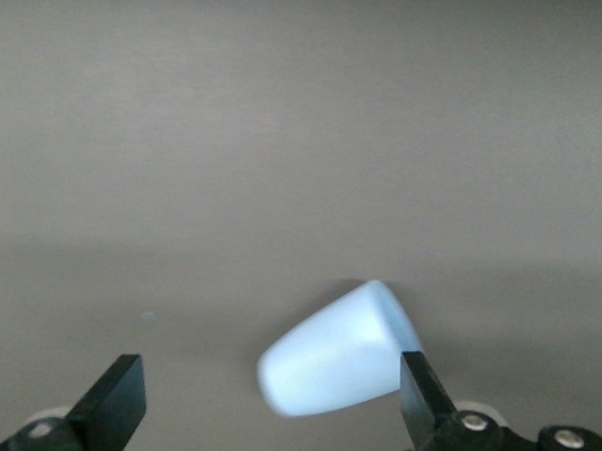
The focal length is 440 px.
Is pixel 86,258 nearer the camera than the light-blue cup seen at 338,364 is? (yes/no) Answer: No.
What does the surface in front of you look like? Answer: It is a plain, smooth grey surface.
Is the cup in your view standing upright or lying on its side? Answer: lying on its side
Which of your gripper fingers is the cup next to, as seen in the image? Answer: the right finger
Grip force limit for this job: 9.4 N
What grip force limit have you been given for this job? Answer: 9.4 N
